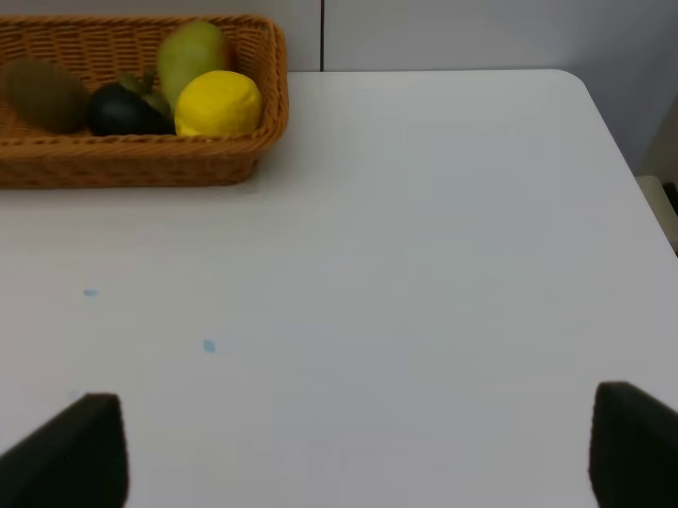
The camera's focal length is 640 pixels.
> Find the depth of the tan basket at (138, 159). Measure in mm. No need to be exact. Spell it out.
four hundred eighty-six millimetres
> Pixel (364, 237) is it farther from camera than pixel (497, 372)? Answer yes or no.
yes
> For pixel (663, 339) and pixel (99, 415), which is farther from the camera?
pixel (663, 339)
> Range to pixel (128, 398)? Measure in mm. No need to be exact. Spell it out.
four hundred six millimetres
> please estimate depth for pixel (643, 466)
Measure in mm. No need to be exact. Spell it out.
one hundred one millimetres
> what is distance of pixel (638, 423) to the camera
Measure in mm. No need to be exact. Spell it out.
one hundred one millimetres
